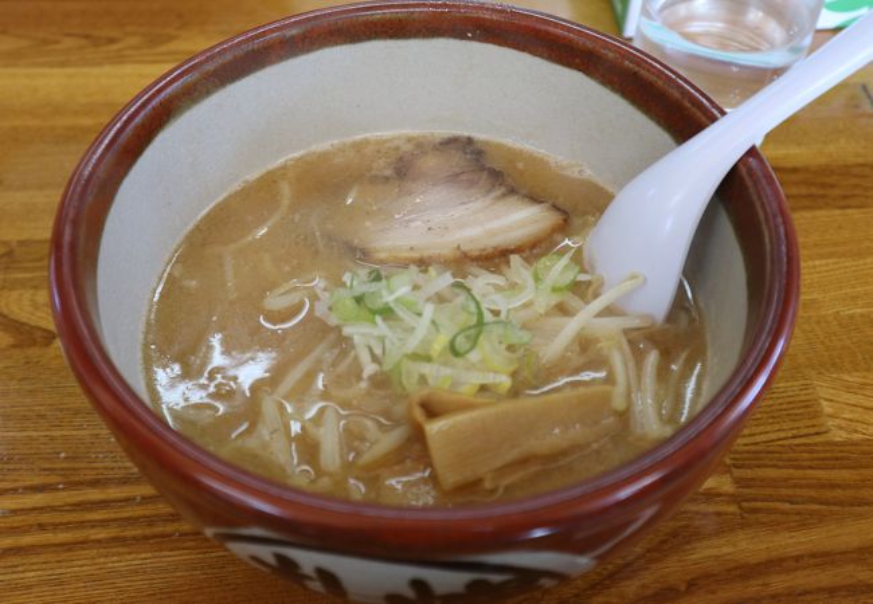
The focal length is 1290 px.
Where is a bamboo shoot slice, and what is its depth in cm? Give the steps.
Position in the image: (508, 428)
Opposite edges: (425, 439), (615, 415)
Apparent size = √((615 − 425)² + (439 − 415)²) = 192 px
Physical size ≈ 4.6 cm
Depth = focal length × physical size / apparent size = 1290 × 4.6 / 192 = 30.9 cm
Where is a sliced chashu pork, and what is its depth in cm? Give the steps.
Position in the image: (450, 211)
Opposite edges: (345, 238), (560, 211)
Apparent size = √((560 − 345)² + (238 − 211)²) = 217 px
Physical size ≈ 6.3 cm
Depth = focal length × physical size / apparent size = 1290 × 6.3 / 217 = 37.5 cm
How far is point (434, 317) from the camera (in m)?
0.332
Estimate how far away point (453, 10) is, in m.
0.373
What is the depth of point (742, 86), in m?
0.459
